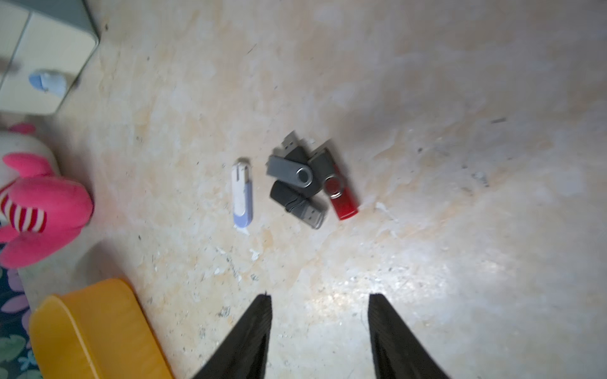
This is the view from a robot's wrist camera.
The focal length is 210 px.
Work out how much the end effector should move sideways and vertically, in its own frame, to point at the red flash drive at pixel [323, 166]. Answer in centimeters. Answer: right 1.0 centimeters, up 2.6 centimeters
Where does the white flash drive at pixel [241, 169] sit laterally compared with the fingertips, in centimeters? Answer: left 6.5 centimeters
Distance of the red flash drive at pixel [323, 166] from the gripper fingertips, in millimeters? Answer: 98 millimeters
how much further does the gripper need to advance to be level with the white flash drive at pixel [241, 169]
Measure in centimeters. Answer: 12.3 centimeters
